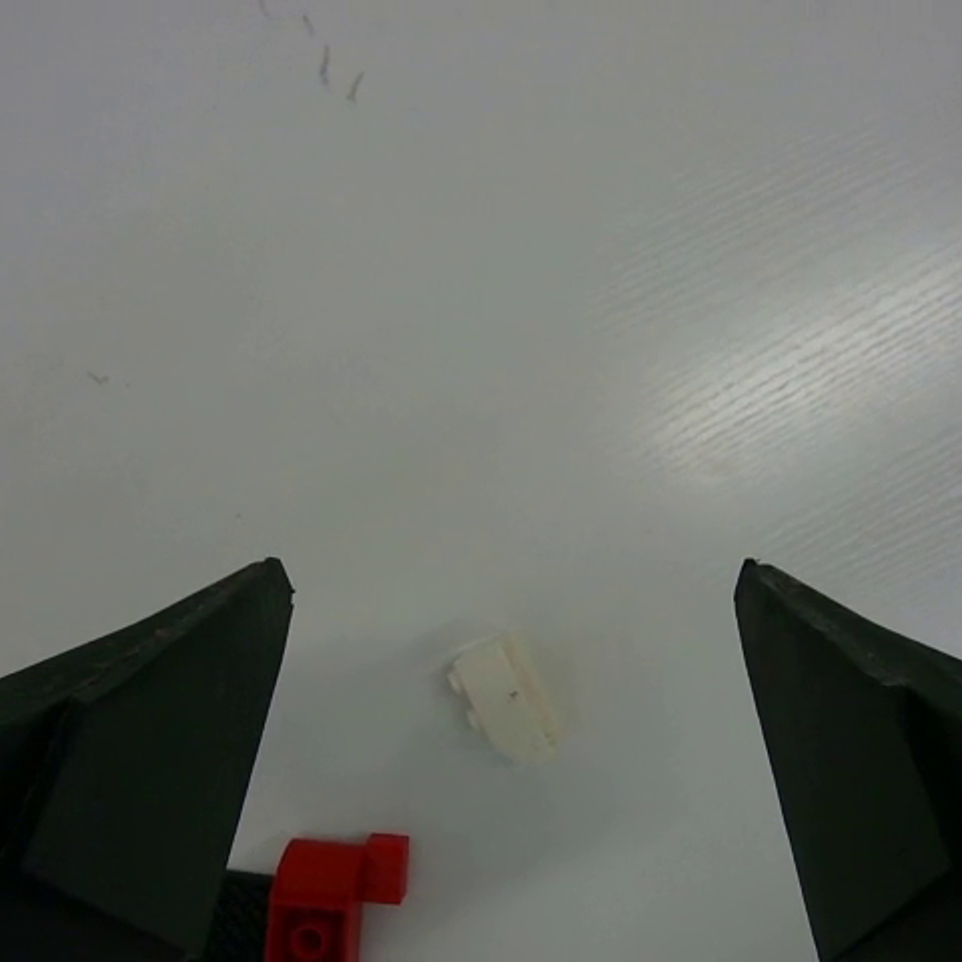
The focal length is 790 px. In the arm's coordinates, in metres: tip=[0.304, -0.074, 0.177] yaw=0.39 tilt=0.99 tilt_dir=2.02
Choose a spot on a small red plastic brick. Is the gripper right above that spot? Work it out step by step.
Small red plastic brick: pixel (325, 880)
Spot straight below the gripper: (565, 576)
Offset right in the picture ≈ -0.092 m
Offset up in the picture ≈ -0.116 m
Picture right, in the arm's axes = (cos(yaw), sin(yaw)) = (cos(0.39), sin(0.39)) = (0.925, 0.380)
Picture up, in the arm's axes = (-sin(yaw), cos(yaw)) = (-0.380, 0.925)
Move = offset right · picture right + offset up · picture up = -0.092 · (0.925, 0.380) + (-0.116) · (-0.380, 0.925) = (-0.041, -0.142) m
Goal = tip + move = (0.304, -0.074) + (-0.041, -0.142) = (0.263, -0.216) m
Length of the move = √((-0.041)² + (-0.142)²) = 0.148 m
Lined up (within 0.02 m)? 0.148 ≥ 0.02, so no
